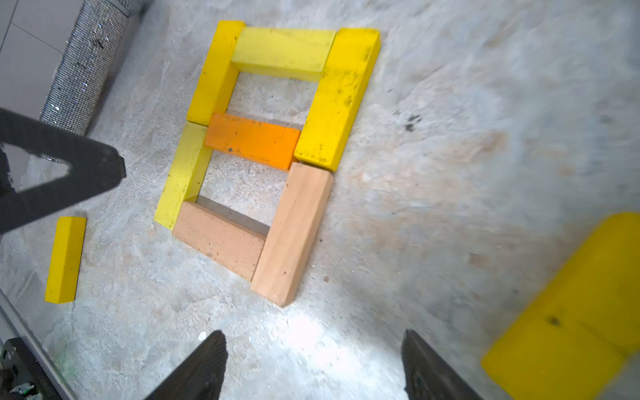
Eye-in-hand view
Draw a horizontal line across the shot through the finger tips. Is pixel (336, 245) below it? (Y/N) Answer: N.
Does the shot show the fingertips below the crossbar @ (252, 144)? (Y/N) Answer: Y.
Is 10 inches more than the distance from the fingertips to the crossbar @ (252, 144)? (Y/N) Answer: Y.
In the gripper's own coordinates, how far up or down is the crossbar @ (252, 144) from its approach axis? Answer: Up by 2.1 inches.
